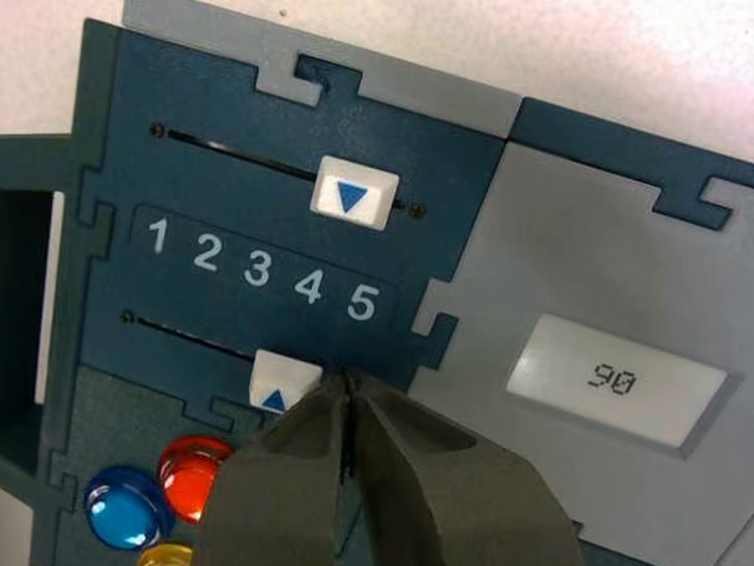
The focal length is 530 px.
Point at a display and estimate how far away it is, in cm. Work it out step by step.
Location: (615, 380)
Opposite edges: (521, 352), (705, 412)
Size in the image = √((705 − 521)² + (412 − 352)²) = 194 px
True size ≈ 4.9 cm
Depth = focal length × true size / size in the image = 530 × 4.9 / 194 = 13.4 cm
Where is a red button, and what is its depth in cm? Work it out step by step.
Location: (194, 475)
Opposite edges: (171, 507), (205, 436)
Size in the image = √((205 − 171)² + (507 − 436)²) = 79 px
True size ≈ 2.5 cm
Depth = focal length × true size / size in the image = 530 × 2.5 / 79 = 16.8 cm
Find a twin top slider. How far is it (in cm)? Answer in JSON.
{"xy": [353, 198], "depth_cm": 12.0}
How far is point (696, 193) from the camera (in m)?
0.121
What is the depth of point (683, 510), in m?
0.147
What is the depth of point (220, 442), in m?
0.167
